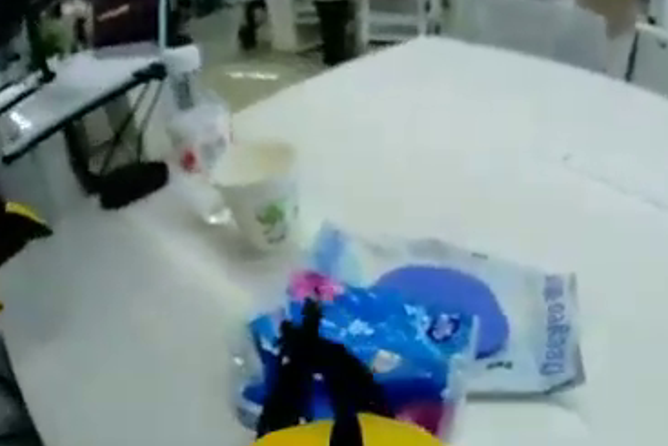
The blue disc: which way does the white paper cup have to move to get there, right or left?

right

Is the white paper cup narrow enough relative to a 25 mm gripper opening? Reply YES or NO.

NO

In the camera image, is the white paper cup up or down from the blue disc?

up

